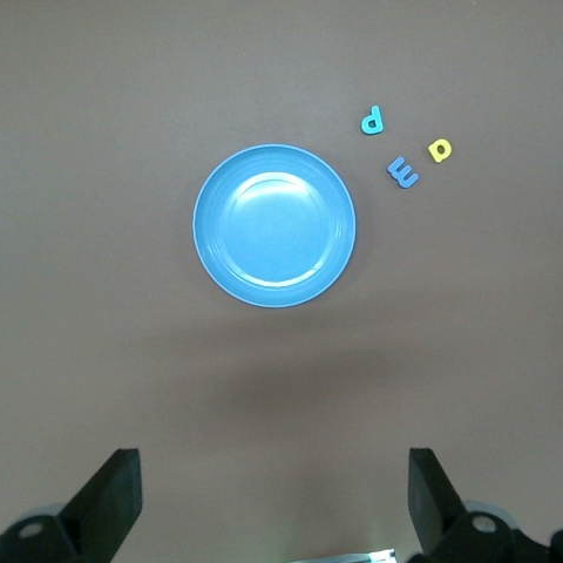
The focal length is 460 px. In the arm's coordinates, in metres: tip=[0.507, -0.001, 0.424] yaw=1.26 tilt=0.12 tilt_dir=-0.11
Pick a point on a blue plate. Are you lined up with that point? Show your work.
Blue plate: pixel (273, 225)
Spot straight below the gripper: (288, 267)
Gap right in the image ~ -0.017 m
Gap up in the image ~ 0.053 m
Image right, in the arm's axes = (cos(yaw), sin(yaw)) = (cos(1.26), sin(1.26)) = (0.306, 0.952)
Image up, in the arm's axes = (-sin(yaw), cos(yaw)) = (-0.952, 0.306)
Move = gap right * image right + gap up * image up = -0.017 * (0.306, 0.952) + 0.053 * (-0.952, 0.306) = (-0.056, 0.000) m
Goal = tip + move = (0.507, -0.001) + (-0.056, 0.000) = (0.451, -0.001) m
Distance to move = sqrt((-0.056)**2 + 0.000**2) = 0.056 m
Lined up (within 0.02 m)? 0.056 >= 0.02, so no
